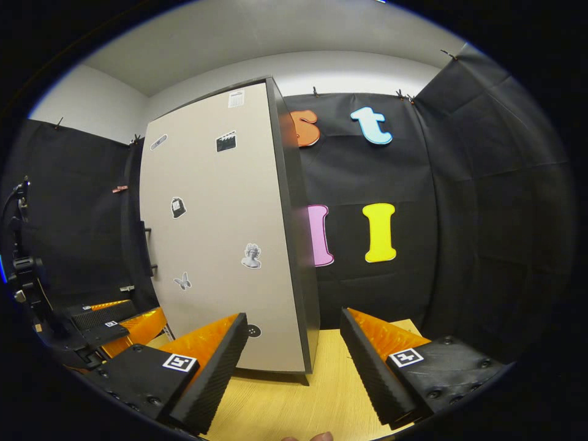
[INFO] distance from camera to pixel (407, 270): 57cm
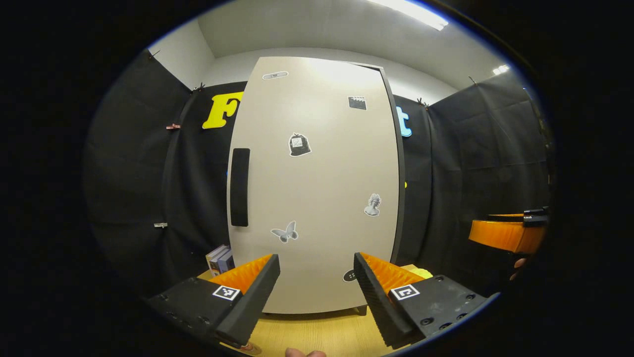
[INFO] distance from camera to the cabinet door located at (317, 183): 33cm
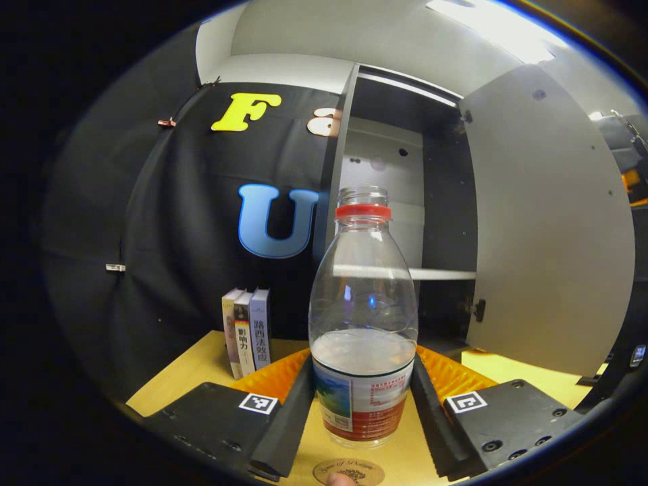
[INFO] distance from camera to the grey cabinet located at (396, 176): 73cm
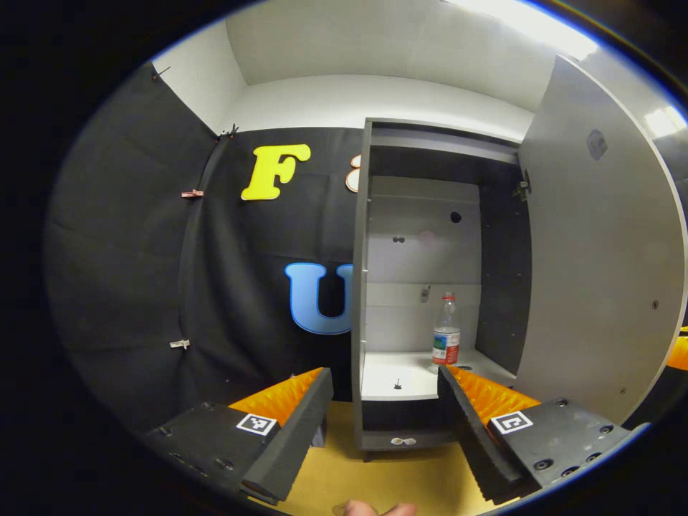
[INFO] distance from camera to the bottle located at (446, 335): 48cm
